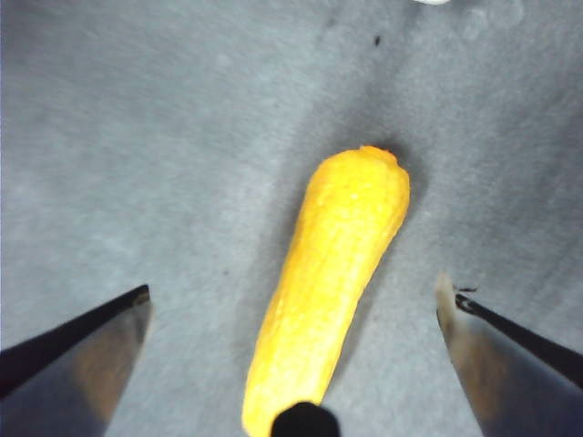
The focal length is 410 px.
depth from camera for the surface at (x=448, y=391)
(Unit: cm) Round it. Format: JSON
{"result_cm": 19}
Give me the range from the camera to the surface at (x=515, y=241). (Unit: cm) Round it. Format: JSON
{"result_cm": 19}
Which of these is closer to the viewer: the surface at (x=117, y=225) or the surface at (x=363, y=258)? Format: JSON
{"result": "surface at (x=363, y=258)"}
What's the depth of the surface at (x=438, y=269) in this frame in cm? Round it. Format: JSON
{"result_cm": 19}
What's the distance from my viewpoint to the surface at (x=263, y=188) in cm? Round it. Format: JSON
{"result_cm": 20}
Would you say the surface at (x=180, y=293) sits under 40 cm away from the camera? Format: JSON
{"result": true}
